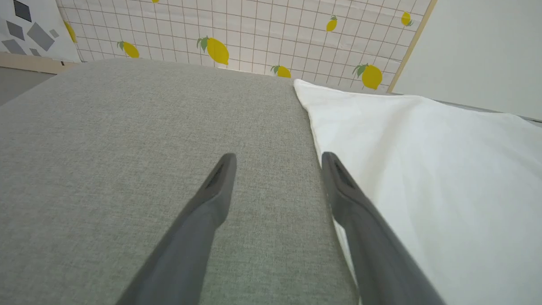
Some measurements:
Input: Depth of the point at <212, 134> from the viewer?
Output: Roughly 215 mm
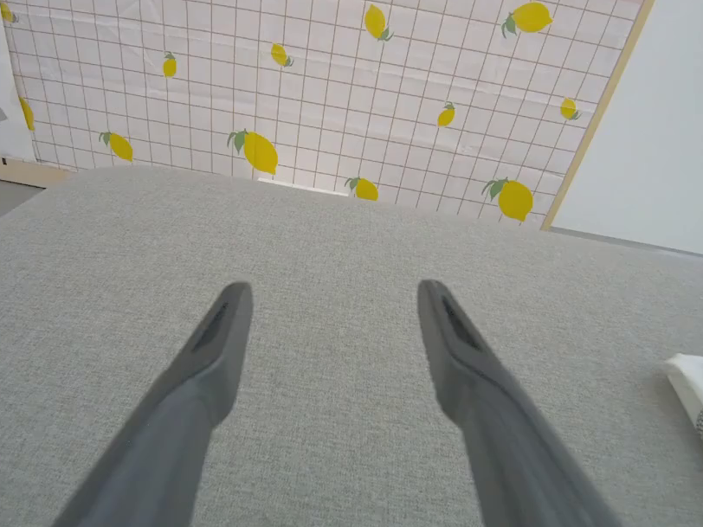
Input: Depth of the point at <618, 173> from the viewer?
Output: Roughly 1134 mm
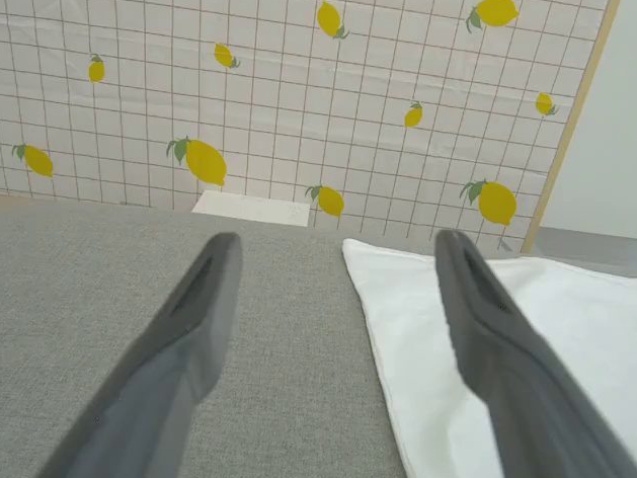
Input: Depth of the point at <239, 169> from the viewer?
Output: Roughly 1009 mm
